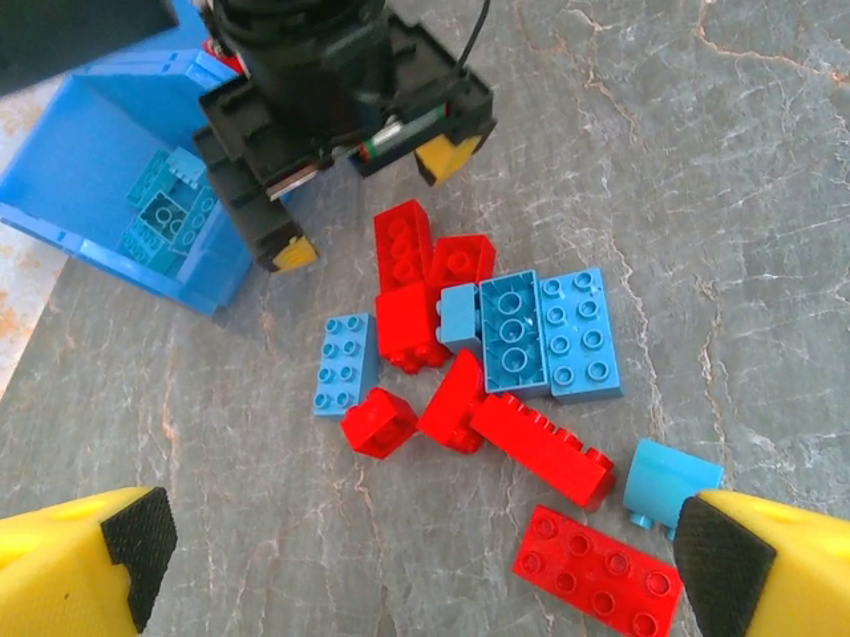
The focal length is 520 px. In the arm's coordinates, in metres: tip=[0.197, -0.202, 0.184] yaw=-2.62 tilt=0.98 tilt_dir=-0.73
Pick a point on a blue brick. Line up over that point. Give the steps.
Blue brick: pixel (514, 365)
Where the gripper would land: (590, 545)
Offset right in the image ~ -0.027 m
Offset up in the image ~ 0.087 m
Image right, in the arm's axes = (cos(yaw), sin(yaw)) = (cos(-2.62), sin(-2.62)) = (-0.867, -0.498)
Image up, in the arm's axes = (-sin(yaw), cos(yaw)) = (0.498, -0.867)
Move = offset right * image right + offset up * image up = -0.027 * (-0.867, -0.498) + 0.087 * (0.498, -0.867) = (0.067, -0.062) m
New position = tip + move = (0.197, -0.202) + (0.067, -0.062) = (0.264, -0.264) m
Length of the move = sqrt(0.067**2 + (-0.062)**2) = 0.091 m
Lined up before moving (within 0.02 m)? 0.091 >= 0.02, so no
